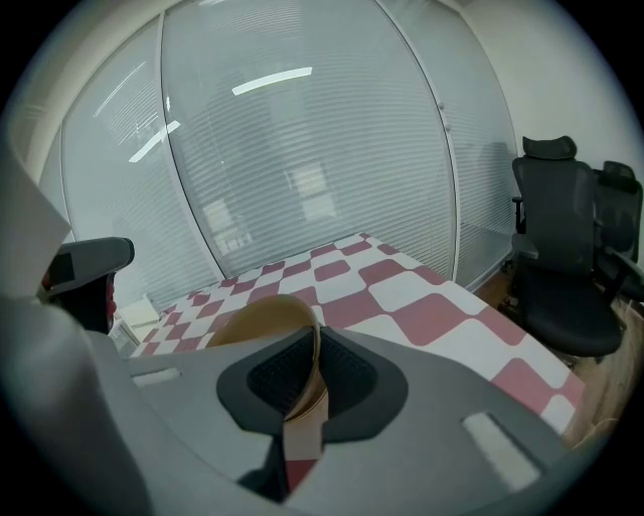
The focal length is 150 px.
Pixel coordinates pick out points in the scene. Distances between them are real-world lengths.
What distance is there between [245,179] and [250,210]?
98mm

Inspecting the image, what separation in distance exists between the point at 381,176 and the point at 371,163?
5.8cm

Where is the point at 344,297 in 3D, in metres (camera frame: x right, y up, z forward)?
(0.039, -0.073, 0.248)

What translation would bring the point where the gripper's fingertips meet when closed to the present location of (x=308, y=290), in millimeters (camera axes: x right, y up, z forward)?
(-19, -20, 194)

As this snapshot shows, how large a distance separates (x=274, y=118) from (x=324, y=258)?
1.511 ft

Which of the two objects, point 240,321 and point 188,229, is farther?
point 188,229

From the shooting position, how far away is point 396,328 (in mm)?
165

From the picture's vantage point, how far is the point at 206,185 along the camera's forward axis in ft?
1.33

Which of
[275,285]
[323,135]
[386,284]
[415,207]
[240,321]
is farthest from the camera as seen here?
[415,207]

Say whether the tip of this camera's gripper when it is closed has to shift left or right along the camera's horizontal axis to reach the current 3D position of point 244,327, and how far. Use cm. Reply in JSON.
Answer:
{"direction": "left", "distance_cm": 7.3}

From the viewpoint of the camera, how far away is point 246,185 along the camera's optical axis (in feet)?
1.42

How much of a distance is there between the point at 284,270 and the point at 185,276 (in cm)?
44.9

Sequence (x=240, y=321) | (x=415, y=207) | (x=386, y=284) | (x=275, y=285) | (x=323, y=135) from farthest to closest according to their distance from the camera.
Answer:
(x=415, y=207) > (x=323, y=135) > (x=275, y=285) > (x=386, y=284) > (x=240, y=321)

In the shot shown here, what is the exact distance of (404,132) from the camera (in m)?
0.43

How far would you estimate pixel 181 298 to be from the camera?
0.46m

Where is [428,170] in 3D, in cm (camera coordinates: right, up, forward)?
(42.7, 33.5, 49.0)

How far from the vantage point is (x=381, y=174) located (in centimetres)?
47.8

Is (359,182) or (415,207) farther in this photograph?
(415,207)

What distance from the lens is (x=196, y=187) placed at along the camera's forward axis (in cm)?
40.1

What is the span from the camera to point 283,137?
15.54 inches

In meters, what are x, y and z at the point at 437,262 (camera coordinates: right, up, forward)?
(0.588, -0.040, 0.664)

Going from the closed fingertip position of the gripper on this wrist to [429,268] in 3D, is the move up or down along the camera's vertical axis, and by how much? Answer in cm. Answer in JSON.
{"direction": "up", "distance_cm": 2.8}

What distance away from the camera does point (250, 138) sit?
1.244ft

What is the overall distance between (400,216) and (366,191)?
17.4 cm

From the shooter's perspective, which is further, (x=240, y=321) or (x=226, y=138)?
(x=226, y=138)

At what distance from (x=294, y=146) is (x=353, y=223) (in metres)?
0.32

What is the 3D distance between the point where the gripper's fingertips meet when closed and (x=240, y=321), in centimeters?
8.5
